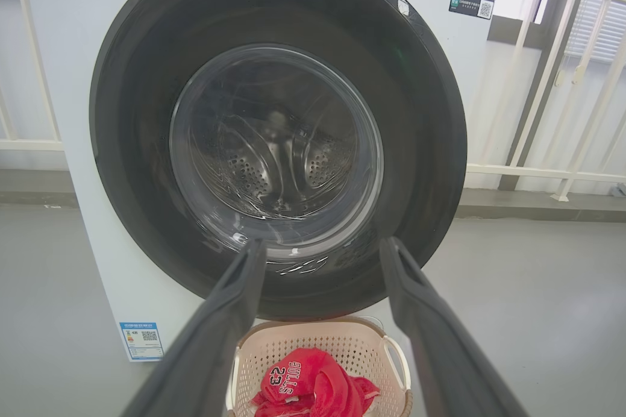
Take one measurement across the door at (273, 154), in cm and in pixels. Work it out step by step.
Actual size ≈ 47.8 cm
Endpoints: (94, 154), (466, 154)
Size in the image = 466 - 94 = 372 px
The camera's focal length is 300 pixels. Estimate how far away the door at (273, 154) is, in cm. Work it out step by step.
Depth = focal length × actual size / size in the image = 300 × 47.8 / 372 = 38.5 cm
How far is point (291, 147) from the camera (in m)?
0.490
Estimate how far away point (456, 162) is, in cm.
36.9
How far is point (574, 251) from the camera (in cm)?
122.0
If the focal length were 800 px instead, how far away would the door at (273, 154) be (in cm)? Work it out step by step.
Depth = focal length × actual size / size in the image = 800 × 47.8 / 372 = 102.8 cm
